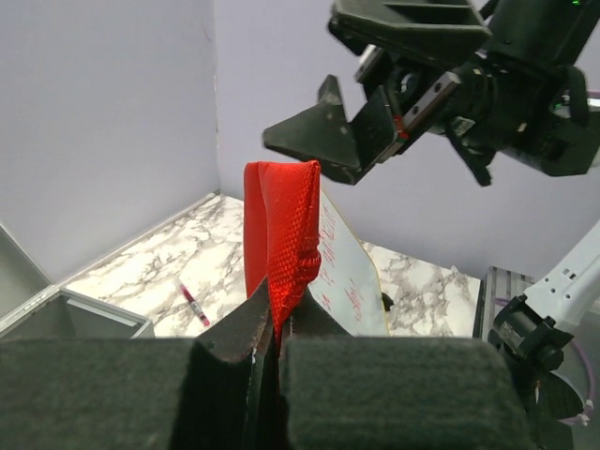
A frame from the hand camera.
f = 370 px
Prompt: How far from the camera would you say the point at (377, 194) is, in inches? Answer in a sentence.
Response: The z-distance from the camera to the point at (377, 194) is 34.7 in.

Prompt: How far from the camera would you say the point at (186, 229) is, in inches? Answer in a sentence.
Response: The z-distance from the camera to the point at (186, 229) is 34.9 in.

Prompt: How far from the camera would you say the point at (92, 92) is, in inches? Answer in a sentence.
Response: The z-distance from the camera to the point at (92, 92) is 25.4 in.

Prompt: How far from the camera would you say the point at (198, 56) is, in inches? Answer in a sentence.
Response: The z-distance from the camera to the point at (198, 56) is 33.5 in.

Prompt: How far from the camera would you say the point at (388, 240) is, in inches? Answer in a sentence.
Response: The z-distance from the camera to the point at (388, 240) is 36.3 in.

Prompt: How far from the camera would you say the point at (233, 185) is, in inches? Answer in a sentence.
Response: The z-distance from the camera to the point at (233, 185) is 42.1 in.

